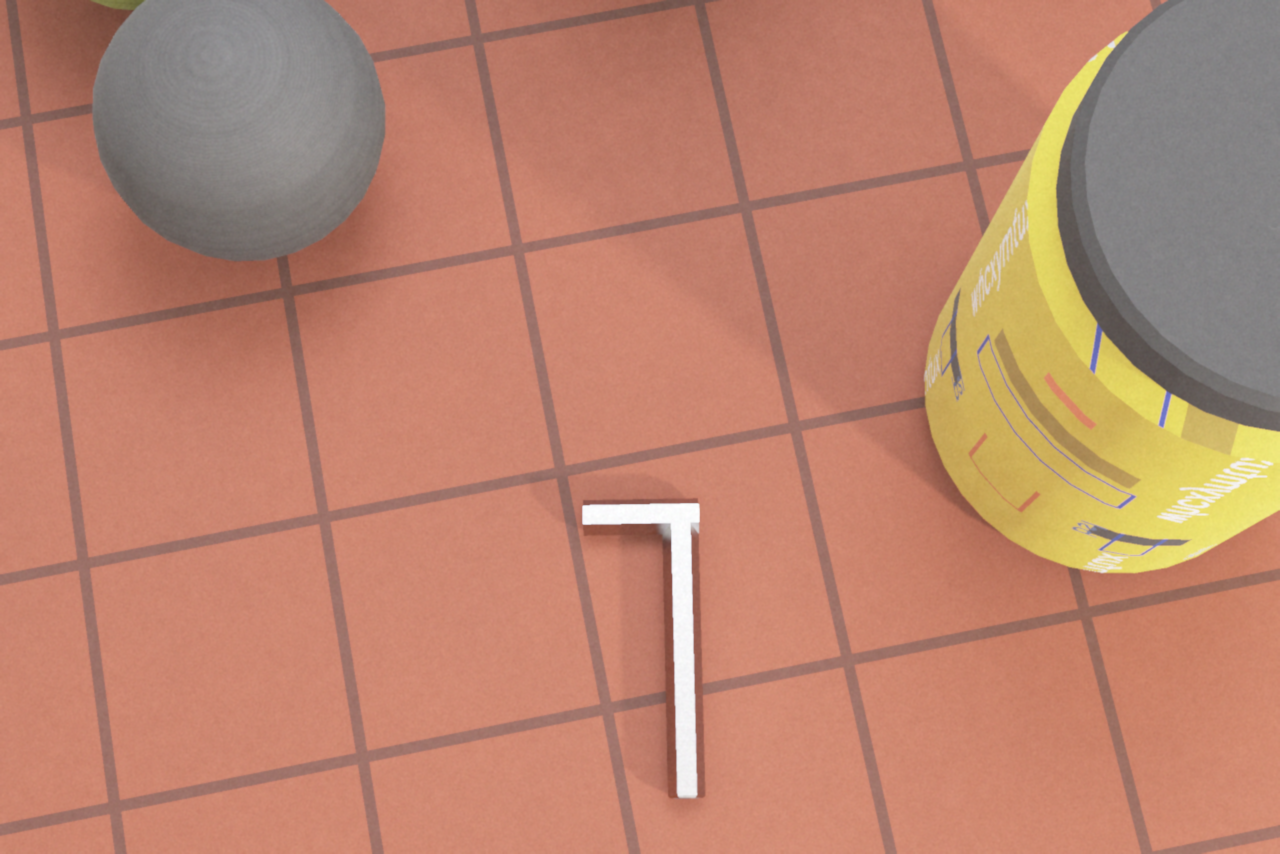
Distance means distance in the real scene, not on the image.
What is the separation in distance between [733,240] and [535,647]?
0.368 ft

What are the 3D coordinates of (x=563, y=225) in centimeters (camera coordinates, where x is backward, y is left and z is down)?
(-45.8, 1.9, -5.0)

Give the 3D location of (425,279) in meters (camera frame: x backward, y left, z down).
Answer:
(-0.455, 0.053, -0.036)

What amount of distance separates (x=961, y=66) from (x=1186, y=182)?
16.8 cm

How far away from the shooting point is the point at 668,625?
429mm

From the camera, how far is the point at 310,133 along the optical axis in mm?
404

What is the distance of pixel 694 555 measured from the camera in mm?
432

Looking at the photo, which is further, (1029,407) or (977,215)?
(977,215)

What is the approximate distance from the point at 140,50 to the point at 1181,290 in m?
0.23

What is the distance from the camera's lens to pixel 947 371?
411 mm

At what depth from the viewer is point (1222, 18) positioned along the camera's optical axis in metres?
0.32

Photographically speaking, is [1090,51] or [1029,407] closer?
[1029,407]

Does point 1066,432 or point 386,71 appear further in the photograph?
point 386,71

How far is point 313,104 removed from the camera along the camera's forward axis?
403mm

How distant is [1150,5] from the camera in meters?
0.47

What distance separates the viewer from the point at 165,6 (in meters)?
0.41

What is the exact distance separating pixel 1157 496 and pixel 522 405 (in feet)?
0.52
